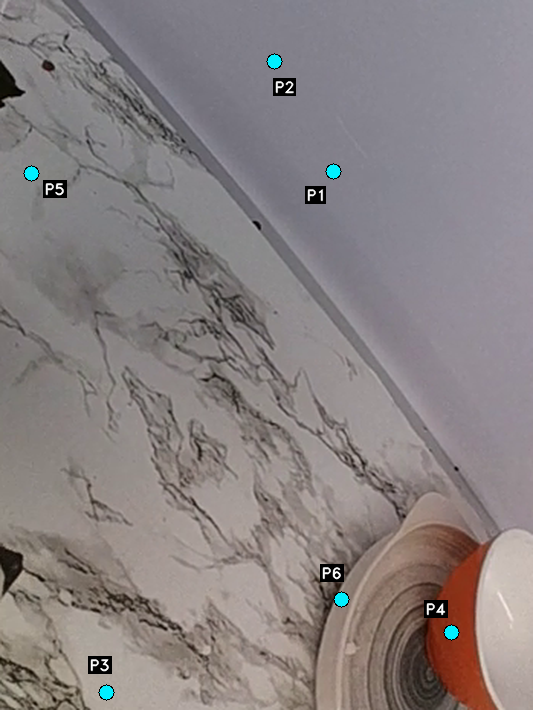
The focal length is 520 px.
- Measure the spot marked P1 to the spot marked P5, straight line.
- 0.204 m
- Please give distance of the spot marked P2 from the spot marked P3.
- 0.384 m
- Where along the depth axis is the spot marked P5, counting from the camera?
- 0.253 m
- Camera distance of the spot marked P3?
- 0.166 m
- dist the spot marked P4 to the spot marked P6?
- 0.063 m
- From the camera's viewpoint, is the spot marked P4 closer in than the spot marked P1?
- yes
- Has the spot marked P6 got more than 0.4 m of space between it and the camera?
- no
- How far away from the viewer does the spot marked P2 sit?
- 0.327 m
